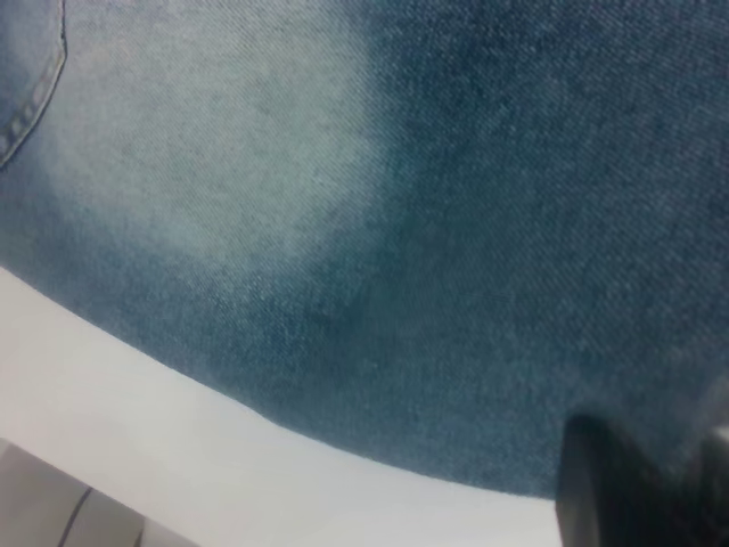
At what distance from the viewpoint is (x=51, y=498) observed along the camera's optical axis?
0.768m

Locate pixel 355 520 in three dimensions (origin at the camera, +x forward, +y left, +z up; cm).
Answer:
(26.2, 0.1, -9.1)

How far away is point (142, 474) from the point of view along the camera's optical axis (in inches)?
12.16

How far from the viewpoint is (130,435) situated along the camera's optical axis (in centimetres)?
30.9

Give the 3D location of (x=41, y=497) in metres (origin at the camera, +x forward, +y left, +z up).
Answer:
(0.770, 0.349, -0.240)

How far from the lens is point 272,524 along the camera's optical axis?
0.282m

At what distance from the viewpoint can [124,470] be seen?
313 millimetres

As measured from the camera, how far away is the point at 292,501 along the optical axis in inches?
10.85

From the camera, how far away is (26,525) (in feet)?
2.414

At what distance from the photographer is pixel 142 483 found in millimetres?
309

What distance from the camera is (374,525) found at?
0.850ft
